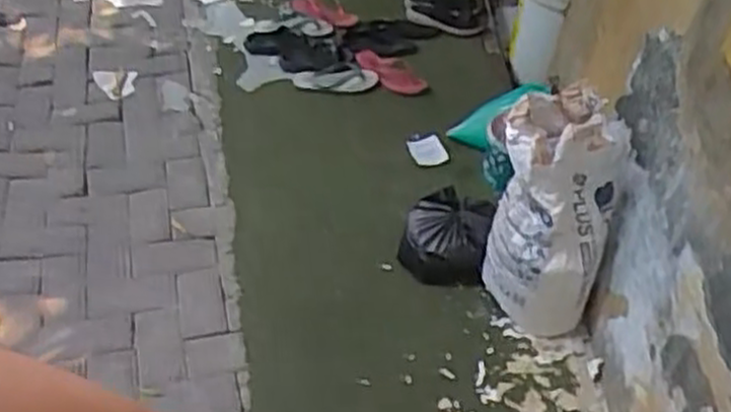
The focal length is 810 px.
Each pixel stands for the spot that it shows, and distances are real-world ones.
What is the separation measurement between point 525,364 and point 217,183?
1.158 m

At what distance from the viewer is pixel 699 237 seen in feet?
4.638

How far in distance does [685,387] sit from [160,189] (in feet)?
5.406

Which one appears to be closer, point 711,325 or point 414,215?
point 711,325

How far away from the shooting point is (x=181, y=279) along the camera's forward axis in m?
2.192

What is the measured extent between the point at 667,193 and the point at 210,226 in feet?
4.135

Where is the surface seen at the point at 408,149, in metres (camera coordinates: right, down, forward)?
(0.128, -0.172, 2.510)

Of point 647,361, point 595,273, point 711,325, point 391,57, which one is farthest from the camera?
point 391,57

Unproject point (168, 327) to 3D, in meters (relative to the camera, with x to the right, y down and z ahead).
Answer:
(-0.506, 0.312, 2.053)

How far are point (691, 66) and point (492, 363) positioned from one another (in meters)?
0.748

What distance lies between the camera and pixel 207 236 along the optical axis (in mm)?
2278

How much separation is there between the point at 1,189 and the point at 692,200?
2054mm

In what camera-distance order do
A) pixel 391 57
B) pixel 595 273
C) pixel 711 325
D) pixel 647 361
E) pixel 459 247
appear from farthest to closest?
pixel 391 57 → pixel 459 247 → pixel 595 273 → pixel 647 361 → pixel 711 325

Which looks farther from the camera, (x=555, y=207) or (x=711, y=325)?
(x=555, y=207)

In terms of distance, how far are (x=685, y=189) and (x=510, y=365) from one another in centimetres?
56.7

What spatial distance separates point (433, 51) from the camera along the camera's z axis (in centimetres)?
289.8

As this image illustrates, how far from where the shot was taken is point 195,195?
2.475m

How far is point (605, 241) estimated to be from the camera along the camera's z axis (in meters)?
1.777

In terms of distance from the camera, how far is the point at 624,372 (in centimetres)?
166.8

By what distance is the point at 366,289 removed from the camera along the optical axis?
6.788ft

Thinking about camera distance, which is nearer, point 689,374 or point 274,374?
point 689,374

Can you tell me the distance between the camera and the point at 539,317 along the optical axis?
1.858 metres

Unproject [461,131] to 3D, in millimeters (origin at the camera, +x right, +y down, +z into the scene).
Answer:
(279, -218, 2414)
